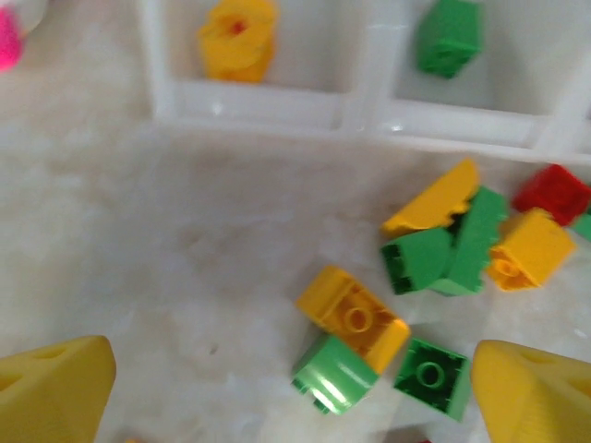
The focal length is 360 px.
> Suppose the green brick at 450,39 is pushed on its left side, camera view. Does it slide toward the yellow lego at 335,302?
[a] yes
[b] no
[b]
> Gripper's leading side when heading for the green brick at 450,39, camera view: left or right?
[a] left
[b] right
[b]
> Would pushing the yellow lego at 335,302 to the right, as seen from the camera, move it toward the green lego at 434,376?
[a] no
[b] yes
[b]
> From the camera's perspective, should a hand pushing the red lego at 555,191 sideways toward the gripper start on its left or right side?
[a] right
[b] left
[a]
> Without any mirroring error, which side of the gripper does the green lego at 434,376 show up on in the camera image, left or right?
[a] left
[b] right
[b]
> In standard image coordinates, where y grows downward, which of the red lego at 555,191 or the yellow lego at 335,302 has the smaller y value?
[a] the red lego
[b] the yellow lego
[a]
